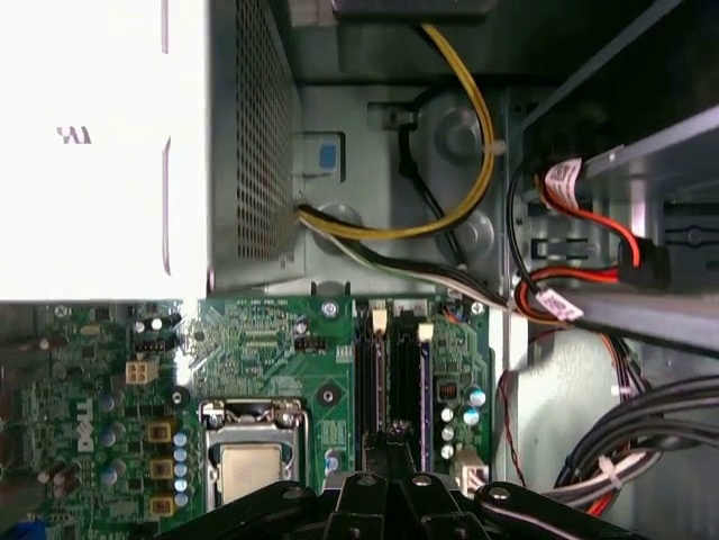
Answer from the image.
In the depth comparison of the spot at column 463, row 246 and the spot at column 67, row 295, the closer one is the spot at column 67, row 295.
In the depth comparison of the spot at column 609, row 212 and the spot at column 30, row 68, the closer one is the spot at column 30, row 68.
In the depth comparison of the processor socket at pixel column 252, row 466 and the spot at column 252, row 98, the closer one is the spot at column 252, row 98.
